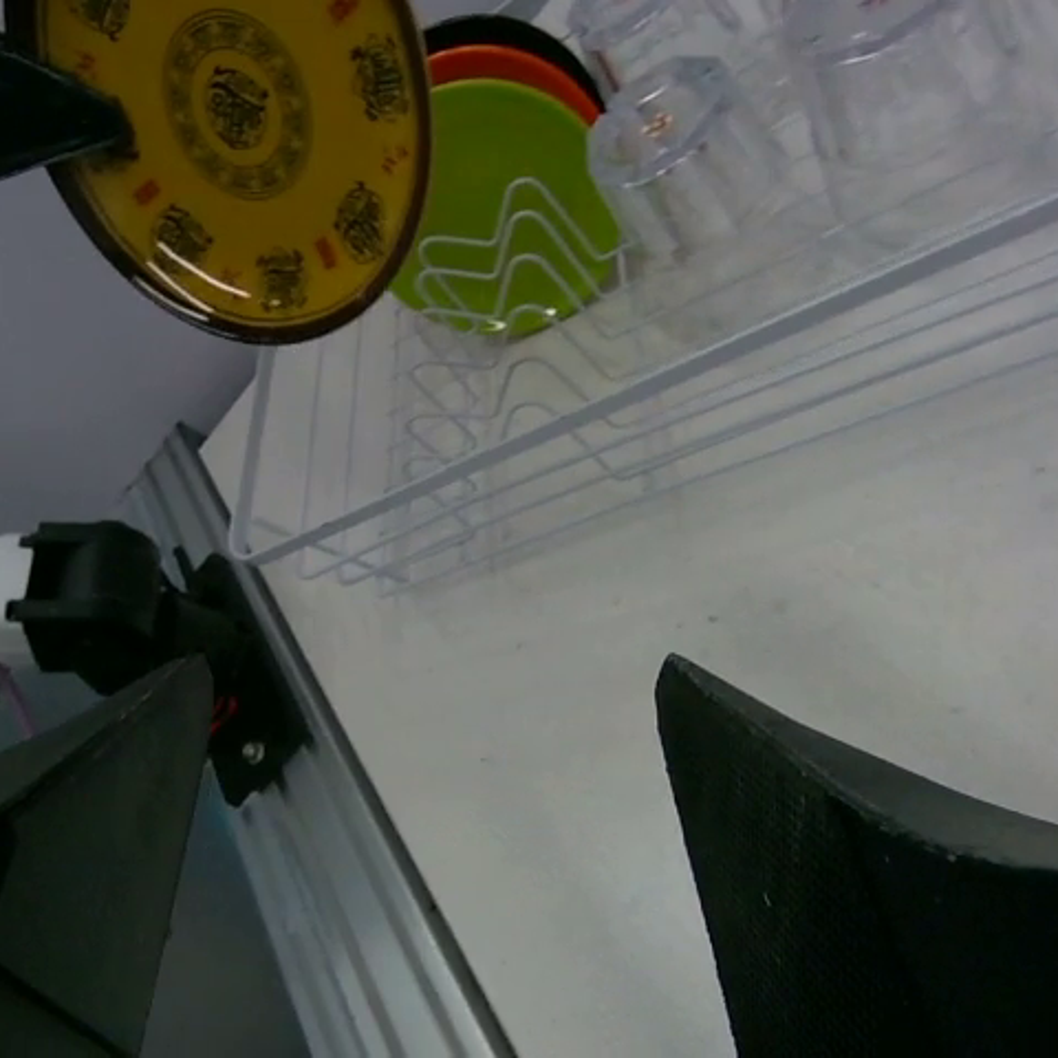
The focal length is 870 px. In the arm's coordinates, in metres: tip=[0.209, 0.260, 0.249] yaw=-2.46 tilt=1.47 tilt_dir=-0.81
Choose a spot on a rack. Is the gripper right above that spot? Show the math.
Rack: pixel (422, 446)
Going straight down, the gripper lands at: (862, 870)
Offset right in the picture ≈ -0.200 m
Offset up in the picture ≈ 0.286 m
Picture right, in the arm's axes = (cos(yaw), sin(yaw)) = (cos(-2.46), sin(-2.46)) = (-0.777, -0.630)
Picture up, in the arm's axes = (-sin(yaw), cos(yaw)) = (0.630, -0.777)
Move = offset right · picture right + offset up · picture up = -0.200 · (-0.777, -0.630) + 0.286 · (0.630, -0.777) = (0.336, -0.096) m
Target = tip + move = (0.209, 0.260) + (0.336, -0.096) = (0.545, 0.164) m
Distance to move = √(0.336² + (-0.096)²) = 0.349 m
Lined up (within 0.02 m)? 0.349 ≥ 0.02, so no
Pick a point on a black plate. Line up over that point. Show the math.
Black plate: pixel (534, 45)
Going straight down, the gripper lands at: (862, 870)
Offset right in the picture ≈ -0.026 m
Offset up in the picture ≈ 0.392 m
Picture right, in the arm's axes = (cos(yaw), sin(yaw)) = (cos(-2.46), sin(-2.46)) = (-0.777, -0.630)
Picture up, in the arm's axes = (-sin(yaw), cos(yaw)) = (0.630, -0.777)
Move = offset right · picture right + offset up · picture up = -0.026 · (-0.777, -0.630) + 0.392 · (0.630, -0.777) = (0.267, -0.288) m
Target = tip + move = (0.209, 0.260) + (0.267, -0.288) = (0.476, -0.028) m
Distance to move = √(0.267² + (-0.288)²) = 0.393 m
Lined up before the move (within 0.02 m)? 0.393 ≥ 0.02, so no
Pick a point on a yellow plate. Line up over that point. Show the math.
Yellow plate: pixel (258, 208)
Going straight down, the gripper lands at: (862, 870)
Offset right in the picture ≈ -0.073 m
Offset up in the picture ≈ 0.180 m
Picture right, in the arm's axes = (cos(yaw), sin(yaw)) = (cos(-2.46), sin(-2.46)) = (-0.777, -0.630)
Picture up, in the arm's axes = (-sin(yaw), cos(yaw)) = (0.630, -0.777)
Move = offset right · picture right + offset up · picture up = -0.073 · (-0.777, -0.630) + 0.180 · (0.630, -0.777) = (0.170, -0.094) m
Target = tip + move = (0.209, 0.260) + (0.170, -0.094) = (0.379, 0.166) m
Distance to move = √(0.170² + (-0.094)²) = 0.194 m
Lined up before the move (within 0.02 m)? 0.194 ≥ 0.02, so no
